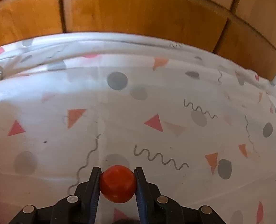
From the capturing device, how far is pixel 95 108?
0.19 m

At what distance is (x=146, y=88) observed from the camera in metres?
0.23

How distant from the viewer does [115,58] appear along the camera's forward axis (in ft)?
0.70

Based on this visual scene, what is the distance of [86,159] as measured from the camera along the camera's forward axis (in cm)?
14.2

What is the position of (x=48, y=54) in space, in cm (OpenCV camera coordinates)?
(-17.4, -12.4, 24.0)

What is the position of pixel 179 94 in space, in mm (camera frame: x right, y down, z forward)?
(70, -30, 237)

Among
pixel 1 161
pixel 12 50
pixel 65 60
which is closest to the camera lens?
pixel 1 161

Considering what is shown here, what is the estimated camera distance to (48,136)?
0.15 meters

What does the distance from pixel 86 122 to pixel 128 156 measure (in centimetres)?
6.5

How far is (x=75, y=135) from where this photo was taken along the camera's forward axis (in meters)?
0.16

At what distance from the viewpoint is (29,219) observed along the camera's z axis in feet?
0.13

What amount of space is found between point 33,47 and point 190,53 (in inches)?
14.48

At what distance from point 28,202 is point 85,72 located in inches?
7.37

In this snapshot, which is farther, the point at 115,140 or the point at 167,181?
the point at 115,140

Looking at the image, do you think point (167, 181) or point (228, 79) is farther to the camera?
point (228, 79)

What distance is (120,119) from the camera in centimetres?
18.4

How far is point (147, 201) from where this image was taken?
0.07 metres

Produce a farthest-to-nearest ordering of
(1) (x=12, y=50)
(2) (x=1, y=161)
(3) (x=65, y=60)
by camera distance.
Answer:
1. (1) (x=12, y=50)
2. (3) (x=65, y=60)
3. (2) (x=1, y=161)

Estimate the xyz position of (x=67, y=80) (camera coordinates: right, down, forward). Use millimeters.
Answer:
(-101, -49, 195)

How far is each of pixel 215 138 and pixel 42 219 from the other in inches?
8.90

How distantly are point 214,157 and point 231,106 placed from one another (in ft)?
0.41

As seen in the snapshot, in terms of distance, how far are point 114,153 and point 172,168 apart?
0.07m

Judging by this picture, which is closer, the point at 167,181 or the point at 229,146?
the point at 167,181
